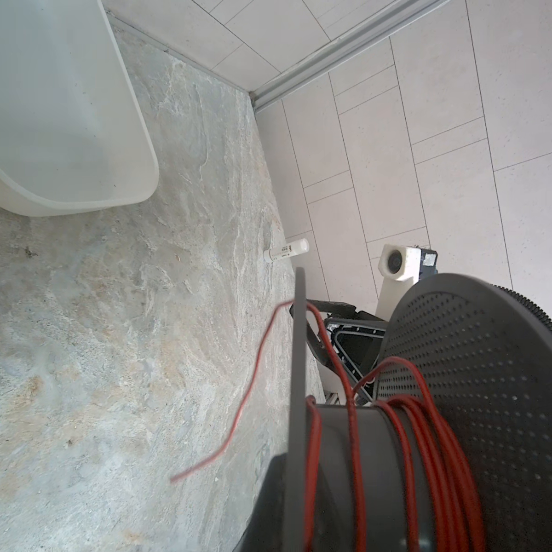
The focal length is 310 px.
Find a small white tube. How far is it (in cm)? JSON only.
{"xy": [298, 246], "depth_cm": 60.4}
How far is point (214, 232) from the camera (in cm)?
52.1
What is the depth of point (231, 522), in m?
0.45
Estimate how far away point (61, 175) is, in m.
0.33
